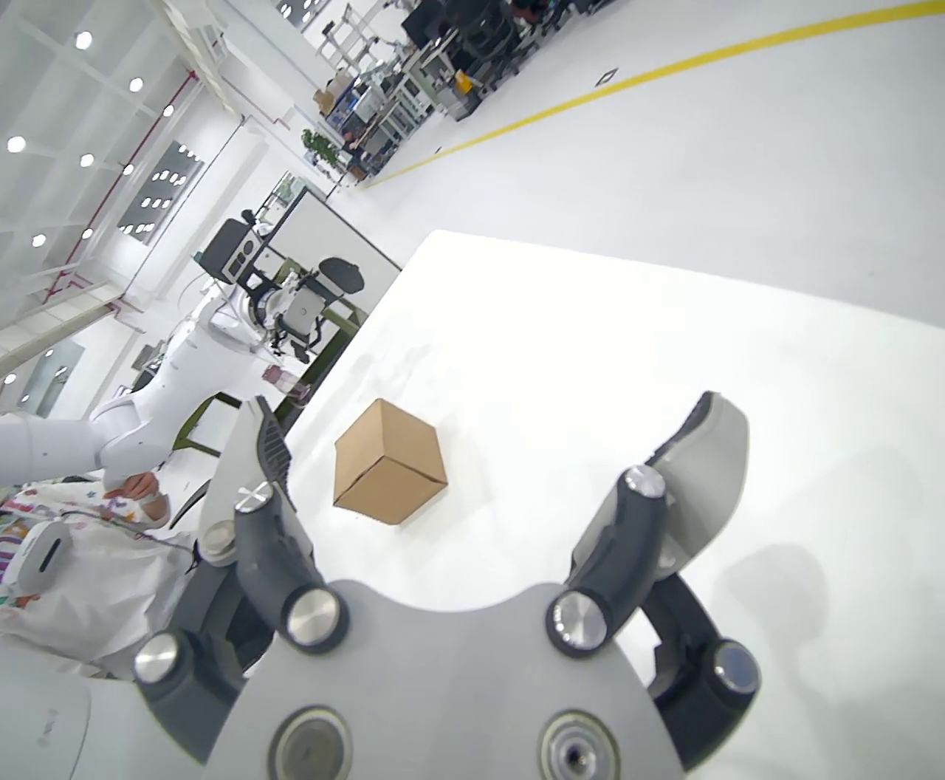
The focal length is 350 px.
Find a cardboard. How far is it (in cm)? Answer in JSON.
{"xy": [388, 462], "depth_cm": 31.8}
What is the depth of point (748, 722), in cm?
13.2
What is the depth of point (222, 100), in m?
4.972
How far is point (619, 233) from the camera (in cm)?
126.4
